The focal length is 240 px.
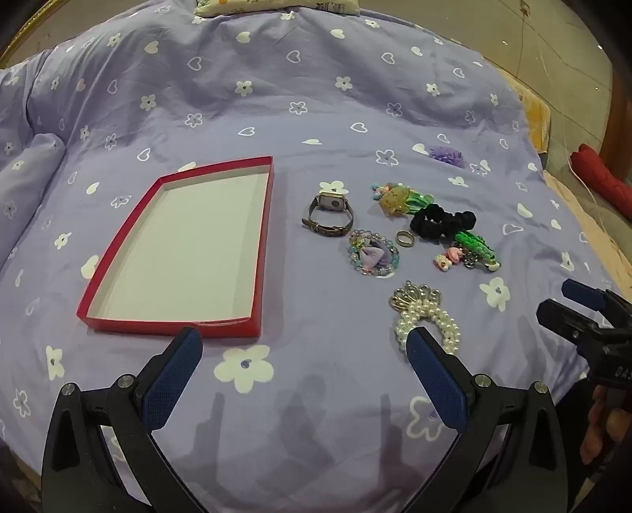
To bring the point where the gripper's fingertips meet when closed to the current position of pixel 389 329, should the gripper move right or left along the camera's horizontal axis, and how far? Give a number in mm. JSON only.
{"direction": "right", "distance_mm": 67}

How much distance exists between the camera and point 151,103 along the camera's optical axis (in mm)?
406

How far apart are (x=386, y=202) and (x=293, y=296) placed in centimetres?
18.2

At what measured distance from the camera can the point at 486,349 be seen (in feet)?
0.514

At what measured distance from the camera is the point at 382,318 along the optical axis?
18.8 cm

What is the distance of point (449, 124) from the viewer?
1.649 ft

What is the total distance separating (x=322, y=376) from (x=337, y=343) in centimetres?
2.9

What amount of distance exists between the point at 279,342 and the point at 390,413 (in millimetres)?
96

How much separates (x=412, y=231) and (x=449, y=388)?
24.2cm

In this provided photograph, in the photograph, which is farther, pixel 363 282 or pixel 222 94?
pixel 222 94

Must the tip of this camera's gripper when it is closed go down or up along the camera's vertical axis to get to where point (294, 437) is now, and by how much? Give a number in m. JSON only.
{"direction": "down", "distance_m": 0.076}

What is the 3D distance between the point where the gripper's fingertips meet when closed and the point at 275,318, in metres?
0.070

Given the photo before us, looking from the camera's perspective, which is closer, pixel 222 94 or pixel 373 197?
pixel 373 197

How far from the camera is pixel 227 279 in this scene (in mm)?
231

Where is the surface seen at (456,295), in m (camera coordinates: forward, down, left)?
(0.201, 0.034, -0.147)

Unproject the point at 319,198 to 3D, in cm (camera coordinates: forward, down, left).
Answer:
(30.3, -7.7, -1.9)

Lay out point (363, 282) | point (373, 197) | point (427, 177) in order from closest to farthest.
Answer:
point (363, 282), point (373, 197), point (427, 177)

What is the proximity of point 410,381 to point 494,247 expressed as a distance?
0.231 metres

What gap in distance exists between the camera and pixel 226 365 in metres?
0.156

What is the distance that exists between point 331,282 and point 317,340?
0.064 m

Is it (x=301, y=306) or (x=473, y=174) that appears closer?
(x=301, y=306)

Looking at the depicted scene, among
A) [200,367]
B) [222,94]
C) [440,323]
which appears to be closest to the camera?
[200,367]

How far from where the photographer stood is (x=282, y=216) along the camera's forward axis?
29.7cm

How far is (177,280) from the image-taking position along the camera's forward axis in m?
0.234

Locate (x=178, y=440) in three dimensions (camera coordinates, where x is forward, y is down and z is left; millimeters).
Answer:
(113, 121, 84)

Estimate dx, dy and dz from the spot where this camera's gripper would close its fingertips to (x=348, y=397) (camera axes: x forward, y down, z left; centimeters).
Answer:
(1.0, 5.6, -2.9)

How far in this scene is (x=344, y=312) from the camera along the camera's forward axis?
196 millimetres
